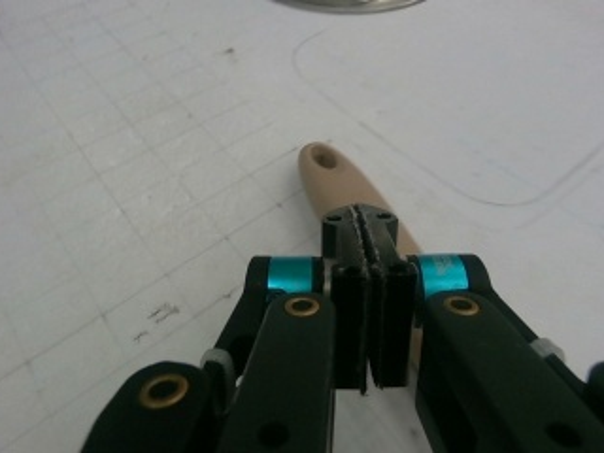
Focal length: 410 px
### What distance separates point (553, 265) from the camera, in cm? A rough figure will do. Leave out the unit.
14

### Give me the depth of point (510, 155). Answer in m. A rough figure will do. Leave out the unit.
0.17

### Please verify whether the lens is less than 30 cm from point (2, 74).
Yep.

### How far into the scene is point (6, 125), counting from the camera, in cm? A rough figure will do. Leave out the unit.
19

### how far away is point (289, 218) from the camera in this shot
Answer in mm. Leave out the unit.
155

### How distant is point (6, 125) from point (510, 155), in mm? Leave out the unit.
223

